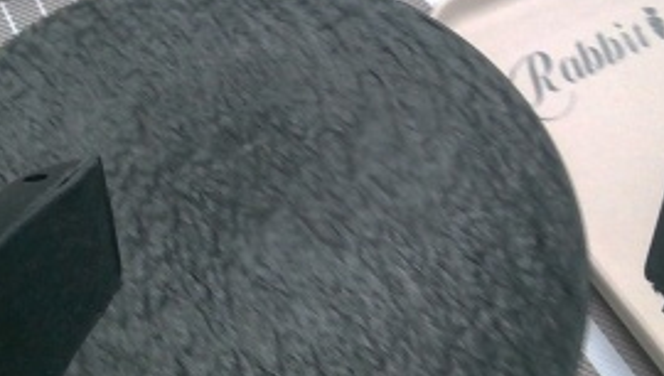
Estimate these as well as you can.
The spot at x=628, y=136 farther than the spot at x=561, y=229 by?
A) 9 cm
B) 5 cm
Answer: B)
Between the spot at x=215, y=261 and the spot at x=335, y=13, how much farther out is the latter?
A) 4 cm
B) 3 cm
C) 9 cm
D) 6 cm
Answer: A)
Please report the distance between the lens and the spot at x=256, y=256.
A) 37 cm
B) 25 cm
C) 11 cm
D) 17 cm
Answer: D)
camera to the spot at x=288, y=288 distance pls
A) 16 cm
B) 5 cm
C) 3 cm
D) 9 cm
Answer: A)
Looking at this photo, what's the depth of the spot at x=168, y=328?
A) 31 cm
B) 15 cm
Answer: B)
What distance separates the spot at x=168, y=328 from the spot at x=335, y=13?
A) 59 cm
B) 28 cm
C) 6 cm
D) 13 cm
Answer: D)
